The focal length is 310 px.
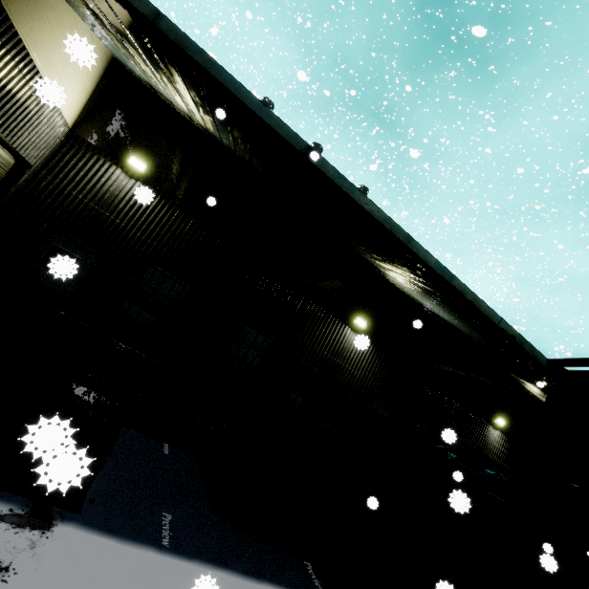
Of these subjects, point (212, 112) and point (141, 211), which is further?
point (141, 211)

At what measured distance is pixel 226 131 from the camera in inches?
273

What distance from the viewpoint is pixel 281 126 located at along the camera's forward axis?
4457mm

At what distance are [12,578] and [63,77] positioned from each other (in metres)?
9.33

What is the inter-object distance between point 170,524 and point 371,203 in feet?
18.2

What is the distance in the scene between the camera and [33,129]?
293 inches

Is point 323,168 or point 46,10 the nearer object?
point 323,168

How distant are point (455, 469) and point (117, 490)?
22.8 feet

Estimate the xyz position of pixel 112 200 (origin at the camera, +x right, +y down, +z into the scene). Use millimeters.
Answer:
(-5290, -2758, 9021)

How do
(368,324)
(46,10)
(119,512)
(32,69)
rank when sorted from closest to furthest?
(119,512) → (46,10) → (32,69) → (368,324)

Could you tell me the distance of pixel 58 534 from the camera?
3.13 m

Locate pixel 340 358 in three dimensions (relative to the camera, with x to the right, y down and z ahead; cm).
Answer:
(182, 243, 1172)

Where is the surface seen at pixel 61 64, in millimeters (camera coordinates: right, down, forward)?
(-5216, -5181, 6982)

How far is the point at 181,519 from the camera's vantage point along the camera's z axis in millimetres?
4414

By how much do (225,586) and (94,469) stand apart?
7.79 feet

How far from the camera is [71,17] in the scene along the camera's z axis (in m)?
6.45

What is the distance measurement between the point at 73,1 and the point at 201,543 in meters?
9.19

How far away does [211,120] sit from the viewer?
22.9 feet

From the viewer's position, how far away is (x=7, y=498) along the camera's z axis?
10.5ft

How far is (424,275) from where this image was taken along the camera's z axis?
6.28 m

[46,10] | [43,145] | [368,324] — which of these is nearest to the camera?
[46,10]

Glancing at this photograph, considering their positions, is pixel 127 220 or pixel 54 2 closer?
pixel 54 2

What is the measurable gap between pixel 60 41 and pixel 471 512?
519 inches
